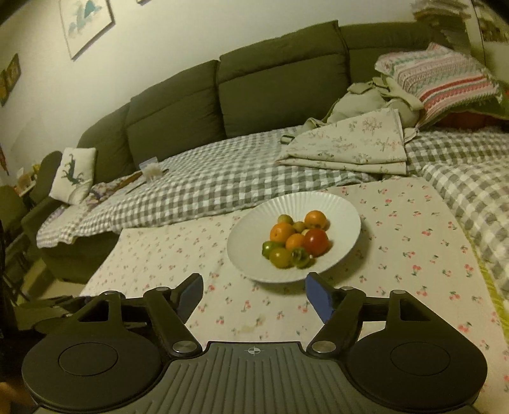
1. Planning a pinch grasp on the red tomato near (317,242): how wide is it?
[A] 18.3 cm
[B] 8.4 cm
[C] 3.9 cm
C
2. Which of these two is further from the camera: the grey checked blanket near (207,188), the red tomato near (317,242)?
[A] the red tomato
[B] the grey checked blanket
B
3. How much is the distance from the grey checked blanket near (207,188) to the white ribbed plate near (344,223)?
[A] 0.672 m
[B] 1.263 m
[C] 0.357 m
C
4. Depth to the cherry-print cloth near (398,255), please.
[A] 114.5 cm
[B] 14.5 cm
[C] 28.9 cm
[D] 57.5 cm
C
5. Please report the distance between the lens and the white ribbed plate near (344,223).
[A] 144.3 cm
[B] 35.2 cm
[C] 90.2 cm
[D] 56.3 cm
B
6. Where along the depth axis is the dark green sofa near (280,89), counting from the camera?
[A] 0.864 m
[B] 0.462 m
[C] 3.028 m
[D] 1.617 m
A
